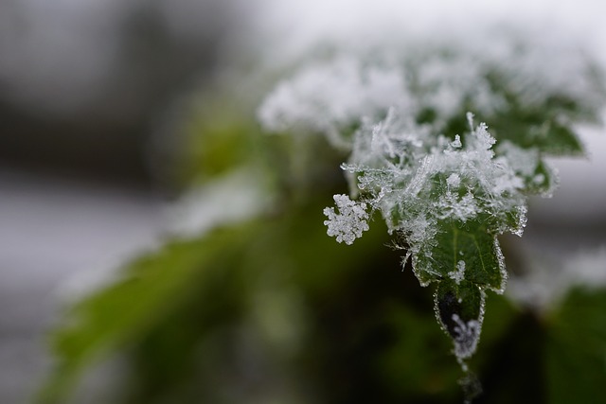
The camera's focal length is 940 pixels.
What's the end-to-end length of the snowflake cluster seen at (431, 181)? [centimeters] Tell me briefly. About 1.3 centimetres.
